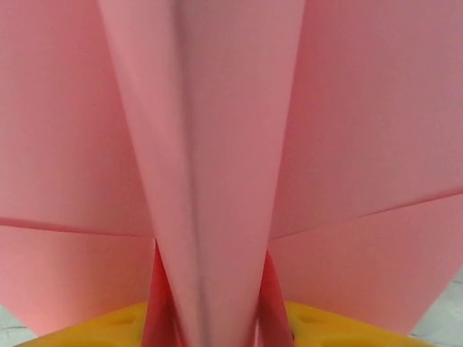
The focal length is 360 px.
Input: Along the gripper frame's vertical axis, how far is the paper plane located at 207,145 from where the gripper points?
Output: up by 2in
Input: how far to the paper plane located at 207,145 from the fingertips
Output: 2in
